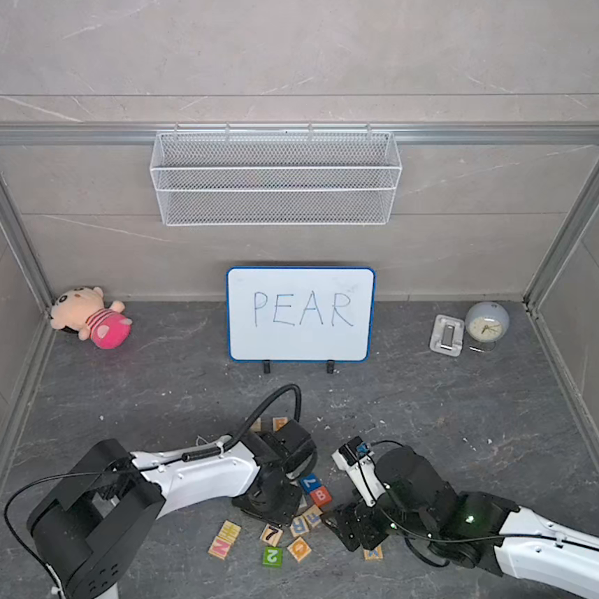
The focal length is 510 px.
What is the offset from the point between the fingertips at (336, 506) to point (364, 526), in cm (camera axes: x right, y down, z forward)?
2.5, -0.4, -10.3
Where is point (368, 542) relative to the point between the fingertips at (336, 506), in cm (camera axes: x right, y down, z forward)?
3.1, 1.8, -10.4
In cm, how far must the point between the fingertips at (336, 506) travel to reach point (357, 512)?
11.0
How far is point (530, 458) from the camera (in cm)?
97.4
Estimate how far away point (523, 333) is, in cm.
117.6
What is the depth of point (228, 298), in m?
1.038
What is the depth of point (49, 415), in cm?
103.7
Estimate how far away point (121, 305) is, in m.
1.158
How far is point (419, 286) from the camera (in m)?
1.270
